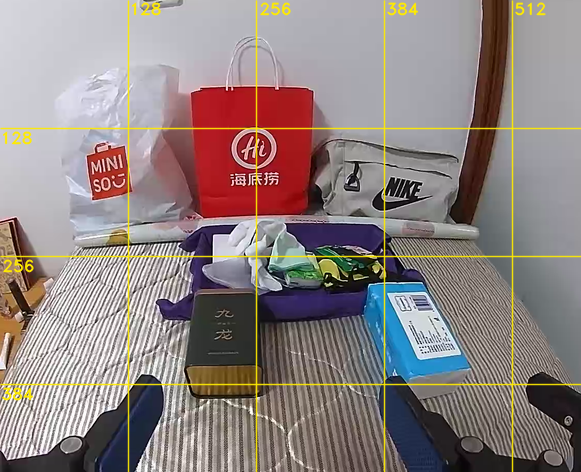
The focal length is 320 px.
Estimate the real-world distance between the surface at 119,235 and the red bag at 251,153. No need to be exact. Approx. 30 centimeters
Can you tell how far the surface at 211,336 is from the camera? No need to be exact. Approx. 32 centimeters
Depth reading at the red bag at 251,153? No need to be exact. Approx. 60 centimeters
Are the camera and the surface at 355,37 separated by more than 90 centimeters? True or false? False
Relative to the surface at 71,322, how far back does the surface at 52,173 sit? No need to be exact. Approx. 24 centimeters
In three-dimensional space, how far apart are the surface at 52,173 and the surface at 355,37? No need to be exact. Approx. 79 centimeters
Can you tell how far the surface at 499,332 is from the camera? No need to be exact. Approx. 44 centimeters
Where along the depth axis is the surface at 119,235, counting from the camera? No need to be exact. Approx. 55 centimeters
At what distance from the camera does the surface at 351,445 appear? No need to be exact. Approx. 27 centimeters
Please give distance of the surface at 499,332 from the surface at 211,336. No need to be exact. Approx. 46 centimeters
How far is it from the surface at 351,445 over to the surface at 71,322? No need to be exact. Approx. 43 centimeters
